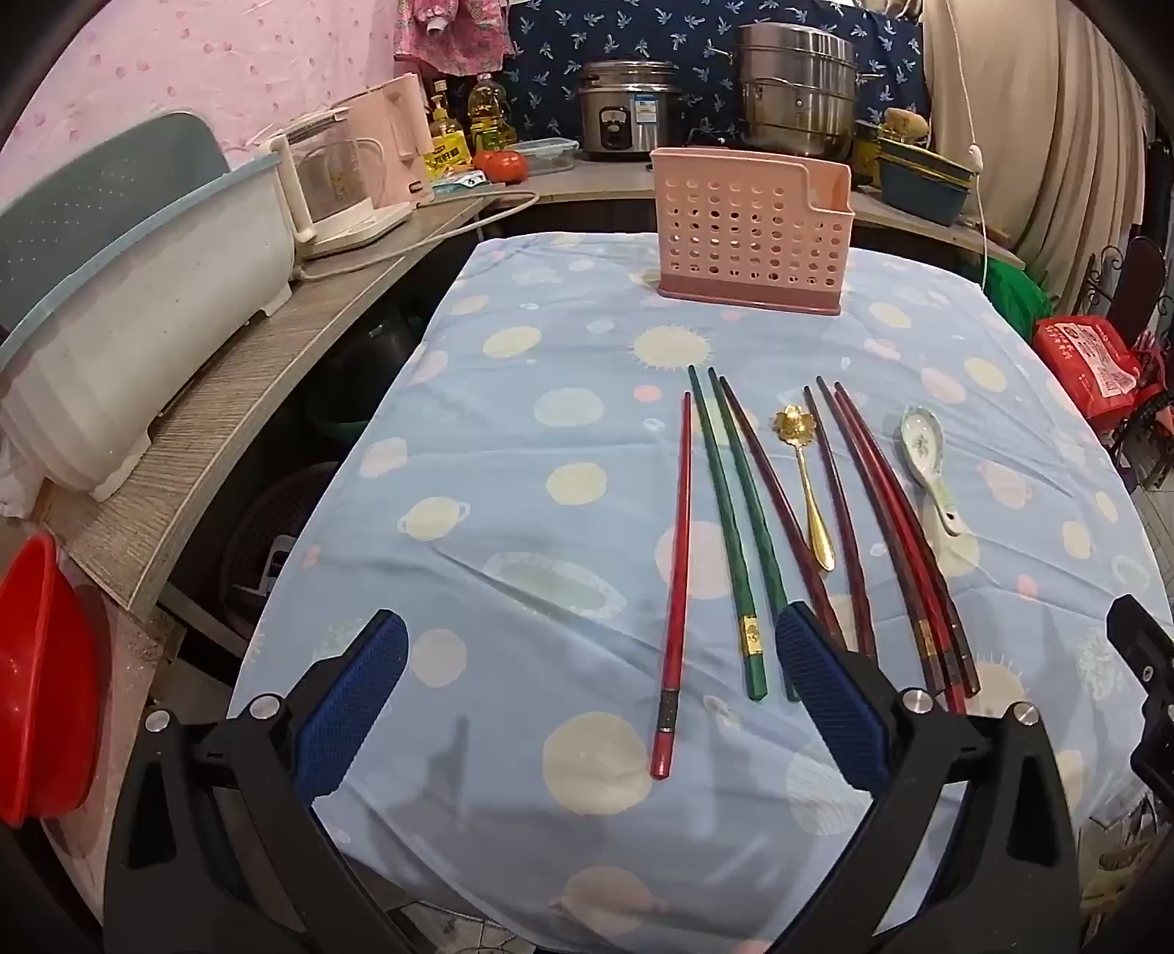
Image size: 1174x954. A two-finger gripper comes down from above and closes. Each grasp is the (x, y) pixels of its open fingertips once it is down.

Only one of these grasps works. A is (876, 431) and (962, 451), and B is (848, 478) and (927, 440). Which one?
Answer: A

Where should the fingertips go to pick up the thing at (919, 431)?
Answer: [[882, 465], [952, 432]]

